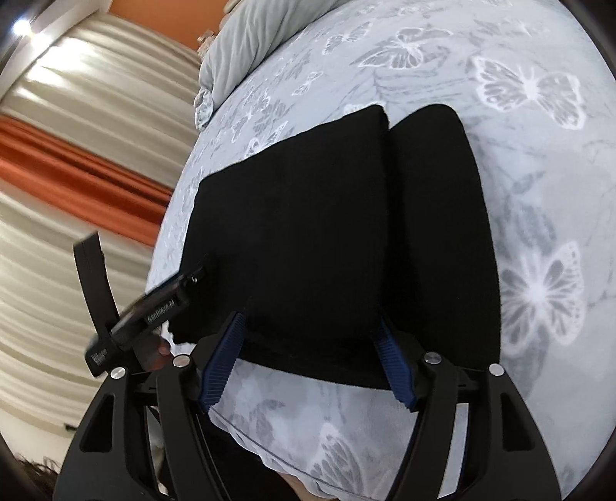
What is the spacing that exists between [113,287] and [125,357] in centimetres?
142.8

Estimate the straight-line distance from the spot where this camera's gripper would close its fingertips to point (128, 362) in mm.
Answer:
170

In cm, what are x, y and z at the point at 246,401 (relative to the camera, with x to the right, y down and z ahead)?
(-5.9, 15.0, 19.6)

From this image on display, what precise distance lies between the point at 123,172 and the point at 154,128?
1.504 feet

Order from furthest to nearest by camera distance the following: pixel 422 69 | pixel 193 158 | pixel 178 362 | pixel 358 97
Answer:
1. pixel 193 158
2. pixel 358 97
3. pixel 422 69
4. pixel 178 362

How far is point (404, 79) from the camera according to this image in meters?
0.187

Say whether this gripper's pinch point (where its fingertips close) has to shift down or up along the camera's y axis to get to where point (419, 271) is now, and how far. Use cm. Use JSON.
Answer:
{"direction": "up", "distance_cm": 2.6}

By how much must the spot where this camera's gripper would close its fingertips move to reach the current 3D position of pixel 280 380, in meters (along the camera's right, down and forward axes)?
(-0.023, 0.072, 0.048)

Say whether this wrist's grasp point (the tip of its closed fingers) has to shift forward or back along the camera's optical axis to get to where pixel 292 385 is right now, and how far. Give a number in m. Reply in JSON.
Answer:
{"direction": "forward", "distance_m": 0.038}

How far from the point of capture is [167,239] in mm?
655

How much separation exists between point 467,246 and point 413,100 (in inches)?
6.16

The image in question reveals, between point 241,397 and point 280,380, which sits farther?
point 241,397

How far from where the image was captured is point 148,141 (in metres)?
1.316

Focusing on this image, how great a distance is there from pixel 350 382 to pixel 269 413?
0.096 metres

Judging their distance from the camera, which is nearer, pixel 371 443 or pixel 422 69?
pixel 371 443

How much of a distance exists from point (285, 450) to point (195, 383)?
0.490 feet

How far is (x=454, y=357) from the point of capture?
0.090 meters

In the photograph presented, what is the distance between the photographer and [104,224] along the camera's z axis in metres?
1.065

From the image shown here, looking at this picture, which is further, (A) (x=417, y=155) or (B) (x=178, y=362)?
(A) (x=417, y=155)

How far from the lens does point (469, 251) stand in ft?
0.324

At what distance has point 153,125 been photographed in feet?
4.360

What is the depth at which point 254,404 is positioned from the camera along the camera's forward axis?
0.614 ft

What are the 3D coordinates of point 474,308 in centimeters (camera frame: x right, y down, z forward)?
(8.1, 2.8, 9.1)

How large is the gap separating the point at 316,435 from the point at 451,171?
0.644 feet

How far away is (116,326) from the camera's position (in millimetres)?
144

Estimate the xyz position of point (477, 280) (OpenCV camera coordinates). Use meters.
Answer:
(0.084, 0.014, 0.093)

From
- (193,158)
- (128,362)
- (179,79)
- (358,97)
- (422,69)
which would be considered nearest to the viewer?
(128,362)
